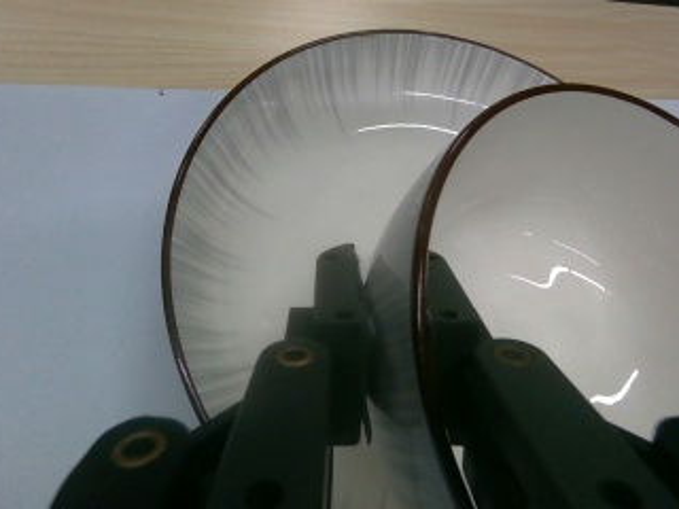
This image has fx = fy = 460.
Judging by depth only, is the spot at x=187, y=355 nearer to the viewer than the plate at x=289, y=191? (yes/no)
Yes
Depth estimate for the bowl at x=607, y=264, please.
15.4 cm
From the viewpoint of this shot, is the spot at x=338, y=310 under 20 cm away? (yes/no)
Yes
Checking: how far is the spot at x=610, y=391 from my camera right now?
14.7 cm
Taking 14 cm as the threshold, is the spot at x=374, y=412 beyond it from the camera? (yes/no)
No
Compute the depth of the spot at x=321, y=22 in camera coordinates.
22.9 cm
